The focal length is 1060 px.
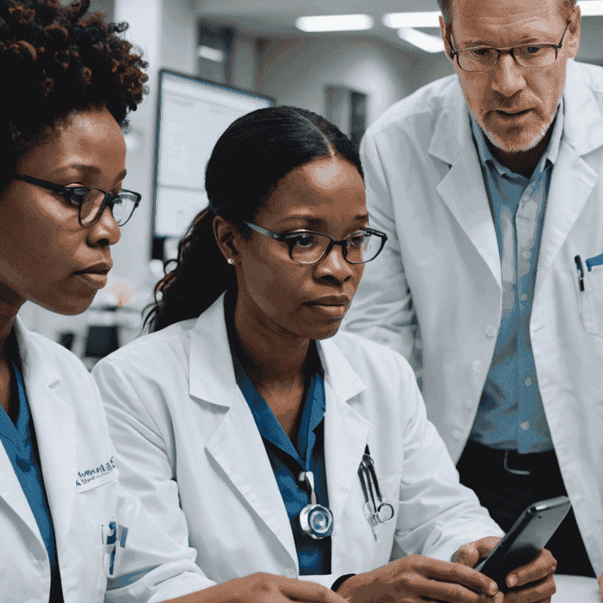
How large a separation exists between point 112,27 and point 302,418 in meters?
0.62

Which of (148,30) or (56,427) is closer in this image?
(56,427)

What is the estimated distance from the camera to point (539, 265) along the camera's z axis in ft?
6.20

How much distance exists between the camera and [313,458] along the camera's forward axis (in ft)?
5.00

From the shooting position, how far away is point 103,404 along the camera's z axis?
1455 mm

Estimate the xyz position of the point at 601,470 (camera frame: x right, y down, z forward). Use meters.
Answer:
(0.54, 0.30, 1.89)

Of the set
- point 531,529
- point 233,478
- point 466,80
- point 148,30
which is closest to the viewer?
point 531,529

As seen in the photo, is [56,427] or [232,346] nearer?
[56,427]

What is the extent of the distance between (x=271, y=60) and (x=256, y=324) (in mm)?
6906

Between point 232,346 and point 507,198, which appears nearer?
point 232,346

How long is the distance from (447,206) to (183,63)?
514 centimetres

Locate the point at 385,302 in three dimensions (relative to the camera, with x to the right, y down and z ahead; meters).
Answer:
(0.16, 0.00, 2.02)

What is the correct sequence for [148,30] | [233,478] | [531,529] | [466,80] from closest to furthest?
[531,529], [233,478], [466,80], [148,30]

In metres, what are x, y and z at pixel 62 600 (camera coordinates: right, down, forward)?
(-0.26, 0.32, 1.13)

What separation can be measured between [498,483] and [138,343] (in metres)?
0.73

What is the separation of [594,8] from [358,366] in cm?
578

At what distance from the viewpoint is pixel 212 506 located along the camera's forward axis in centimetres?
141

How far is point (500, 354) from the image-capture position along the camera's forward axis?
1.92m

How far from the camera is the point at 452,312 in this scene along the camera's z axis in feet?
6.34

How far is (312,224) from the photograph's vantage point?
1.50 m

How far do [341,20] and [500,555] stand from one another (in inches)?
263

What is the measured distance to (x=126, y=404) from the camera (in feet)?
4.80

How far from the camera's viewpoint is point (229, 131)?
5.30 ft
